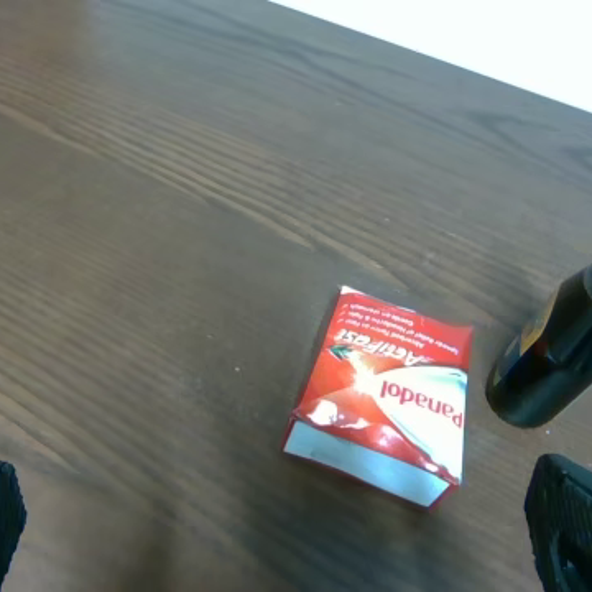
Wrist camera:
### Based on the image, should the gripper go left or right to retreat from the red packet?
left

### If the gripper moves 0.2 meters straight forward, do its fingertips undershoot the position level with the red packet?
no

